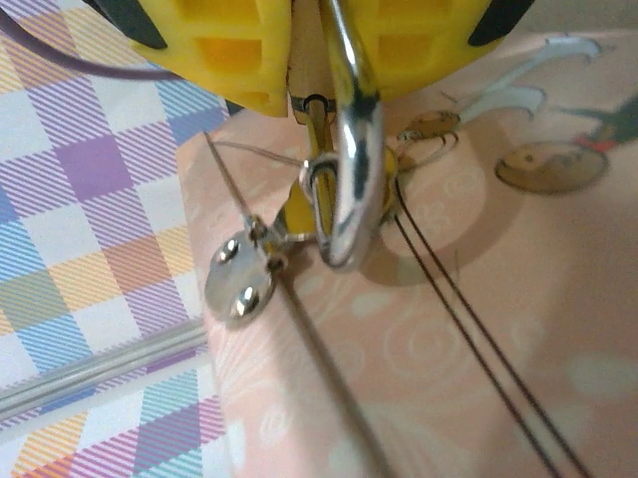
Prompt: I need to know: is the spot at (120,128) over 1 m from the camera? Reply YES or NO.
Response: NO

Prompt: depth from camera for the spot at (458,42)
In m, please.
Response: 0.062 m

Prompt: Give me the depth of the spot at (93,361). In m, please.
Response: 0.700 m

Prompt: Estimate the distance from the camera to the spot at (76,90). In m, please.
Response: 0.589 m

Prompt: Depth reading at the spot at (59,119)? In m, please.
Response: 0.592 m

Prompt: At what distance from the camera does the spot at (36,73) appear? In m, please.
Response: 0.568 m

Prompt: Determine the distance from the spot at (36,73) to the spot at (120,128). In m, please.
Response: 0.128 m

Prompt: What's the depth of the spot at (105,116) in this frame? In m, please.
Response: 0.611 m

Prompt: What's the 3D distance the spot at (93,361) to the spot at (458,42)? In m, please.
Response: 0.816 m

